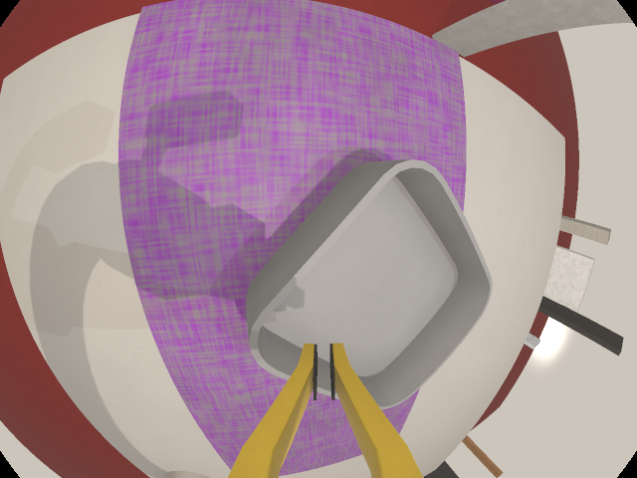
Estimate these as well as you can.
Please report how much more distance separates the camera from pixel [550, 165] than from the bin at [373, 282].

10 cm

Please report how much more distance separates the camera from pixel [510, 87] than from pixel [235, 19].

98 cm

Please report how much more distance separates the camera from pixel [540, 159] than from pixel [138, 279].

14 cm

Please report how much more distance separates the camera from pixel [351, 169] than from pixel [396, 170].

5 cm

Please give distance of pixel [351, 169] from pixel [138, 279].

19 cm

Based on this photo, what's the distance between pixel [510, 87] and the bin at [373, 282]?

202 cm

